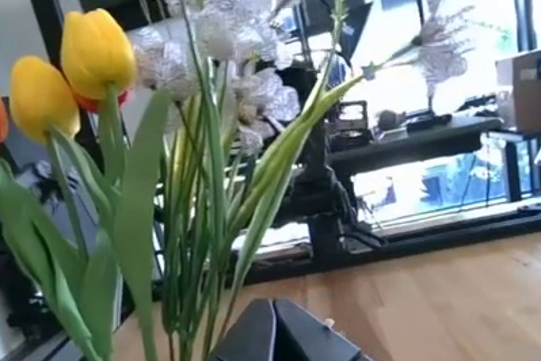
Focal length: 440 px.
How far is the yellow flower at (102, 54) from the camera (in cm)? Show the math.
True span ~ 3.5 cm
Endpoints: (61, 54), (133, 54)
Apparent span = 133 - 61 = 72 px
Distance = focal length * true span / apparent span = 440 * 3.5 / 72 = 21.4 cm
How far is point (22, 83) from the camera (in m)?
0.219
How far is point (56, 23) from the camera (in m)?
0.706
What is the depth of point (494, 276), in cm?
58.2
